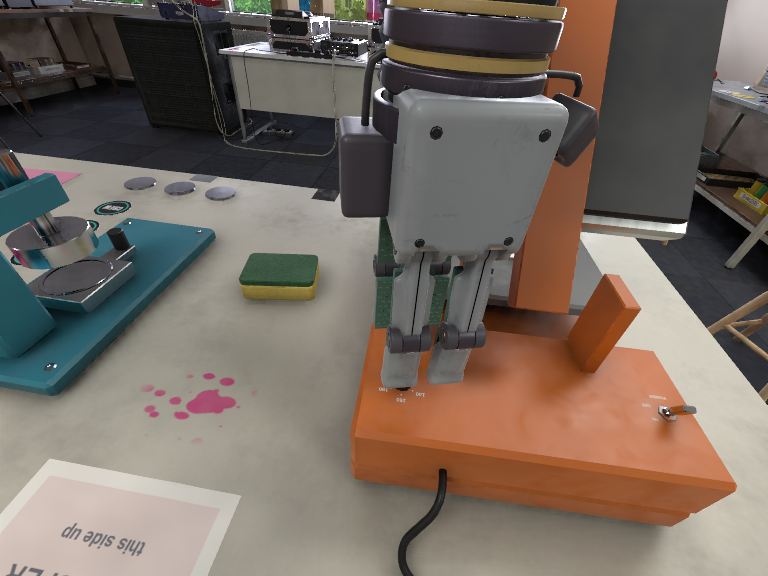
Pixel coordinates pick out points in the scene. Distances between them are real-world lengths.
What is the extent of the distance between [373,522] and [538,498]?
5.10 inches

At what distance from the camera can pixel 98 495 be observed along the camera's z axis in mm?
273

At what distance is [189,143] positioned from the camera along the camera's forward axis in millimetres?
3173

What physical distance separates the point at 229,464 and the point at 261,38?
500.4 centimetres

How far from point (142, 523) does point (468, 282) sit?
0.30 metres

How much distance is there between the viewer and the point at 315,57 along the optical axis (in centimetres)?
273.0

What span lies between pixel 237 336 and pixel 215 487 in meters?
0.17

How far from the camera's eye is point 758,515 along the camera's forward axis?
0.954ft

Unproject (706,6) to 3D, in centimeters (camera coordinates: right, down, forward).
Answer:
(24.0, -20.9, 25.7)

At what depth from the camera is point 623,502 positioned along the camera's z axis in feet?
0.83

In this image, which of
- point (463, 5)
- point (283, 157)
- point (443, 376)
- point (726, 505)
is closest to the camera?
point (463, 5)

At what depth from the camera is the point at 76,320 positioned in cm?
38.5

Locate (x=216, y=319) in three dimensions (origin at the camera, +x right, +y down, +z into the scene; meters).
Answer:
(-0.207, 0.039, 0.426)

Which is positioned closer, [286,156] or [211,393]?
[211,393]

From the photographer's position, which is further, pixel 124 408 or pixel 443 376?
pixel 124 408

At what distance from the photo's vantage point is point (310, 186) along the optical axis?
2614 millimetres

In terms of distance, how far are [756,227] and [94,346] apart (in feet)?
9.39

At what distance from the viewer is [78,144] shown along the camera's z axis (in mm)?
2995

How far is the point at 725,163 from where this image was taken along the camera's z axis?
2797 mm

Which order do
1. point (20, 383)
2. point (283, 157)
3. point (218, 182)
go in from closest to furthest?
point (20, 383), point (218, 182), point (283, 157)

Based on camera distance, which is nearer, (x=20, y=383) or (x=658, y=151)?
(x=658, y=151)

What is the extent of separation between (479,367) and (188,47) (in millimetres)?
3835

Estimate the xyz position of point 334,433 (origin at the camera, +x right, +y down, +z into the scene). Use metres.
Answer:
(-0.046, 0.136, 0.324)
